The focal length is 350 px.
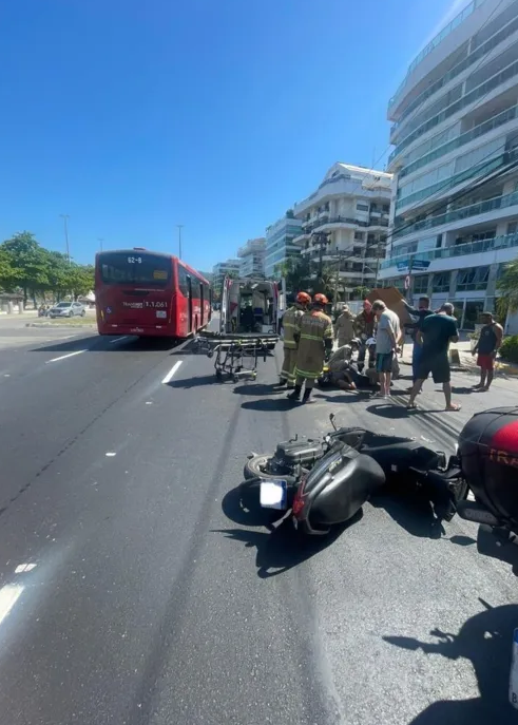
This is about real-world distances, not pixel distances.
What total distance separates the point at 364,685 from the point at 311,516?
844mm

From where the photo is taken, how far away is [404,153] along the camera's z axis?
3853 centimetres

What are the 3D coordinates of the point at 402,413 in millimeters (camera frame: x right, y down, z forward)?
(2348, 825, 5787)

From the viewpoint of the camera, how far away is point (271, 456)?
11.2ft

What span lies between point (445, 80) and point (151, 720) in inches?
1800

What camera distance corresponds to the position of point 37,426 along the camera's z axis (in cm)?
468

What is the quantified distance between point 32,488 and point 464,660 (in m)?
3.35

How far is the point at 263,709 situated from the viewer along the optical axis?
1.44m

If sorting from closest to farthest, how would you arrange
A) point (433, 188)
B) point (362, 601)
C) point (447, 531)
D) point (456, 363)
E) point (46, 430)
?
point (362, 601) < point (447, 531) < point (46, 430) < point (456, 363) < point (433, 188)

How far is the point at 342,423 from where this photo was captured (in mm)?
5161

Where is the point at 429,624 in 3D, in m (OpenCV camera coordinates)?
(0.90, 1.38, 1.87)

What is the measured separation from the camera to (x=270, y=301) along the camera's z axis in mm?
15552

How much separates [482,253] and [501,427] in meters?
31.3

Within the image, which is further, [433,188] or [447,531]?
[433,188]

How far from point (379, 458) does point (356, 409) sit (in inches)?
119

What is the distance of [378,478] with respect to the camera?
2661 mm

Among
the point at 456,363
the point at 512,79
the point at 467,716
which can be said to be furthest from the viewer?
the point at 512,79

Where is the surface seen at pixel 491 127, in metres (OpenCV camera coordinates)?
(18.25, -18.51, 27.86)

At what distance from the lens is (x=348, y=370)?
24.4ft

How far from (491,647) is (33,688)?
2096 millimetres

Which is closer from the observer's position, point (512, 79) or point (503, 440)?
point (503, 440)

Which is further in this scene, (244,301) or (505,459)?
(244,301)

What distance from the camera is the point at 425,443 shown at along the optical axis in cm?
443
